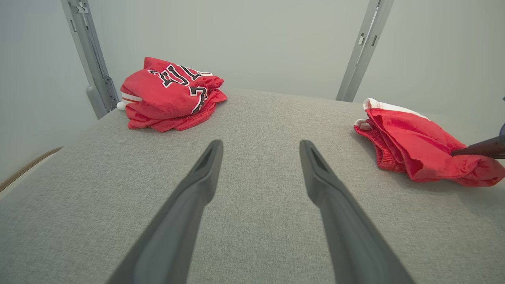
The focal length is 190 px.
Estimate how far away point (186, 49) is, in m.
0.73
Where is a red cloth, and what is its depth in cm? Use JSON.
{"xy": [178, 93], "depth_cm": 29.0}
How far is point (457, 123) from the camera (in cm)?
44.2
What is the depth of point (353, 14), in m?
0.63
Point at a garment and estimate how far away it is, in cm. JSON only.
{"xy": [414, 145], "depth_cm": 25.1}
